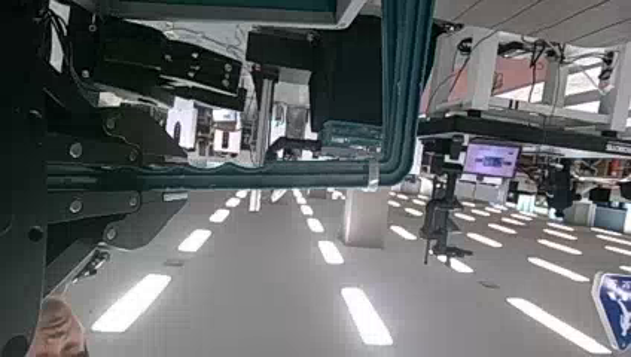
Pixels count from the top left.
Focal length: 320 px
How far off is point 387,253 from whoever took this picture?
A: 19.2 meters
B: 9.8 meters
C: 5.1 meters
C

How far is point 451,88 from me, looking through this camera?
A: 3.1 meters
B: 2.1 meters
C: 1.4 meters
B

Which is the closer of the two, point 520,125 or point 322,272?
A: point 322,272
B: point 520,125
B

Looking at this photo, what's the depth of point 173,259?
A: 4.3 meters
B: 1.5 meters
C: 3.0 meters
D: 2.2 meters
A

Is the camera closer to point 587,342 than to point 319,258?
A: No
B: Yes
B

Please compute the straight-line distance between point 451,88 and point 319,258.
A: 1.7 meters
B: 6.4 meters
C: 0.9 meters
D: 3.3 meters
D

